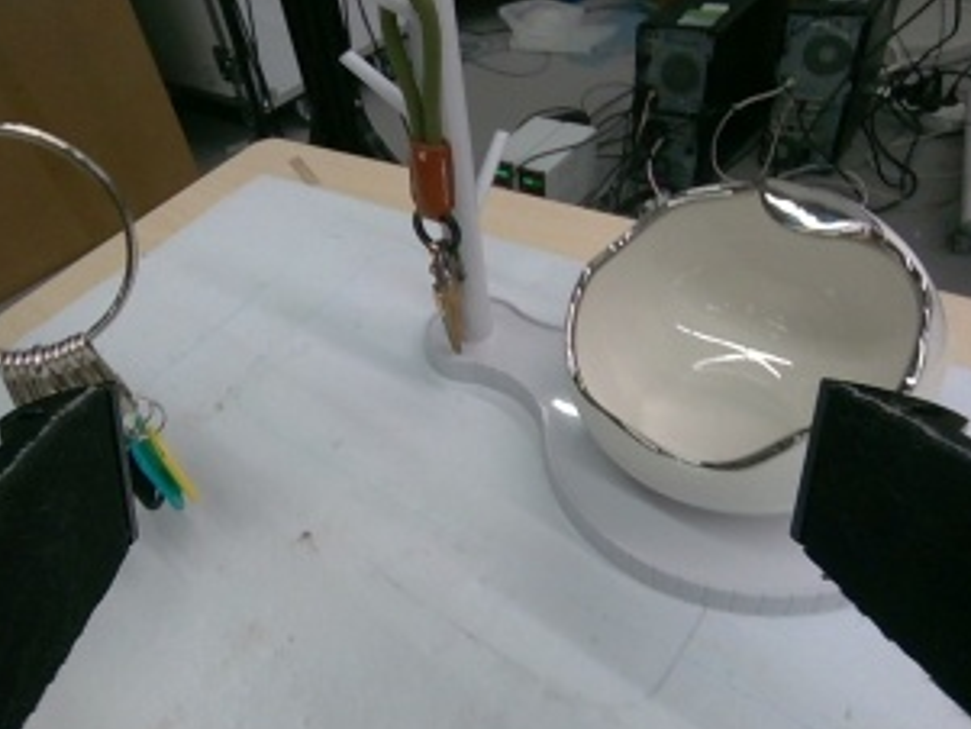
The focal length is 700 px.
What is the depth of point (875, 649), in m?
0.256
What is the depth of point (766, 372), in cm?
31.9
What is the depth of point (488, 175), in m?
0.360
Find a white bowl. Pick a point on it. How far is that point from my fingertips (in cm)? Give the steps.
Where the fingertips would meet: at (442, 420), depth: about 11.2 cm
White bowl: at (759, 291), depth: about 30.9 cm
Forward = object depth - fingertip depth = 30.9 - 11.2 = 19.7 cm
Right of the fingertips: about 15.6 cm
Down from the fingertips: about -4.5 cm
Distance = sqrt(forward^2 + right^2 + down^2) = sqrt(19.7^2 + 15.6^2 + (-4.5)^2) = 25.5 cm
